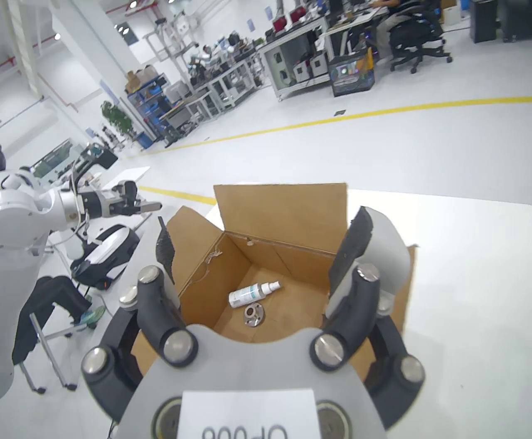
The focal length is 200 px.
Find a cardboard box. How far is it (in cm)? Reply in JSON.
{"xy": [285, 233], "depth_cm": 36.7}
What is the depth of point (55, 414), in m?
1.23
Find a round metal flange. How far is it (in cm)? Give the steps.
Pixel: (254, 313)
Endpoints: (254, 303), (254, 326)
Apparent size = 326 - 303 = 23 px
Actual size ≈ 5.2 cm
Depth = focal length × actual size / apparent size = 200 × 5.2 / 23 = 45.2 cm
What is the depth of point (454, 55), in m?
2.06
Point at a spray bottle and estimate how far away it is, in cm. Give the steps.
Pixel: (248, 294)
Endpoints: (228, 302), (279, 284)
Apparent size = √((279 - 228)² + (302 - 284)²) = 54 px
Actual size ≈ 13.7 cm
Depth = focal length × actual size / apparent size = 200 × 13.7 / 54 = 50.7 cm
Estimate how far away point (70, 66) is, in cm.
486.2
